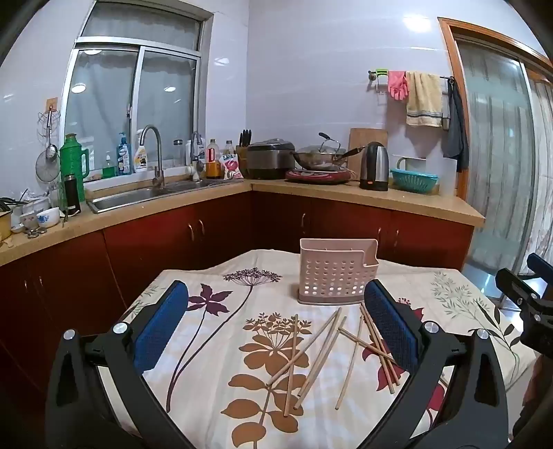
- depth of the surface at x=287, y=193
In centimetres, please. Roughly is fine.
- That's 102 cm.
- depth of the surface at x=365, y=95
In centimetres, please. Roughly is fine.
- That's 114 cm.
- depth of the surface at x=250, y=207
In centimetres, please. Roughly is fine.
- That's 117 cm.
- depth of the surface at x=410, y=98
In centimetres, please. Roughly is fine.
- That's 92 cm.
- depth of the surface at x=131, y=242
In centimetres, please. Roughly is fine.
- That's 64 cm.
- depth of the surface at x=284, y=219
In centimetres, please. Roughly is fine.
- That's 108 cm.
